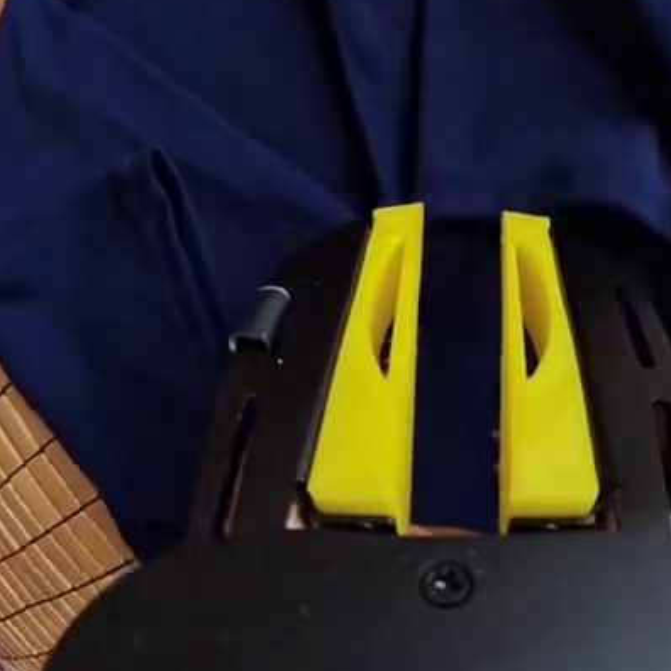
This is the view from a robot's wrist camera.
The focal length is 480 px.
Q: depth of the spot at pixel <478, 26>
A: about 180 mm
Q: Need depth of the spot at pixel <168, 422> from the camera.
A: about 267 mm
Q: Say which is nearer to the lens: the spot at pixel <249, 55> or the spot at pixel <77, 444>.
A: the spot at pixel <249, 55>
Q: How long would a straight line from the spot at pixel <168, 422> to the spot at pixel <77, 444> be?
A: about 76 mm
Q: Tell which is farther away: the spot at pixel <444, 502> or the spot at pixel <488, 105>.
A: the spot at pixel <444, 502>
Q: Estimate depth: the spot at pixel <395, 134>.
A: about 203 mm
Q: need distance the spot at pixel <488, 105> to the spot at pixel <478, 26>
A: about 39 mm
